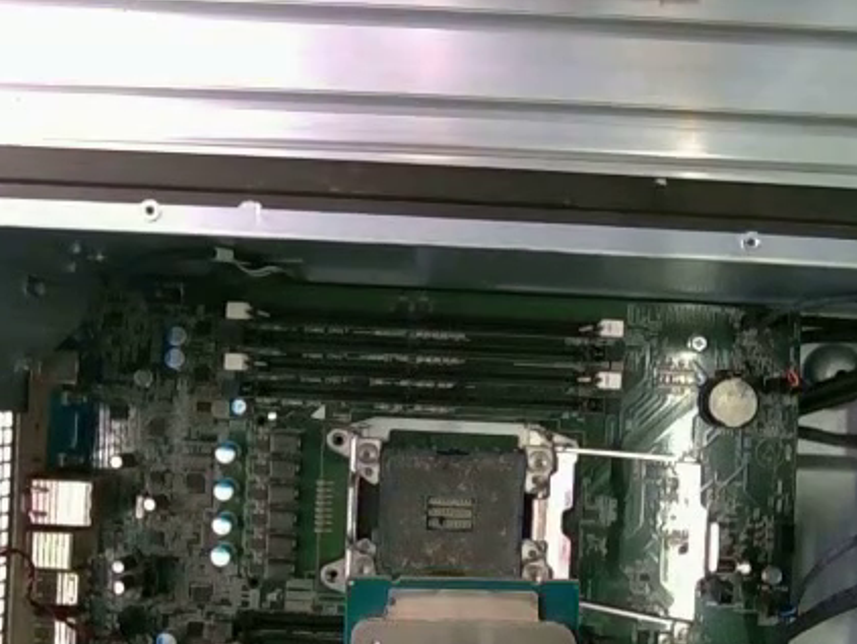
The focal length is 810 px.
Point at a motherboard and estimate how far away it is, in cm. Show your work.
Position in the image: (275, 425)
Endpoints: (95, 530), (791, 520)
Size in the image = sqrt((791 - 95)^2 + (530 - 520)^2) = 696 px
Real size ≈ 28.9 cm
Depth = focal length * real size / size in the image = 810 * 28.9 / 696 = 33.6 cm
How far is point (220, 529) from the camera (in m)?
0.323
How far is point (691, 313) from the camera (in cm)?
33.6
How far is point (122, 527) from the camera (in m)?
0.331
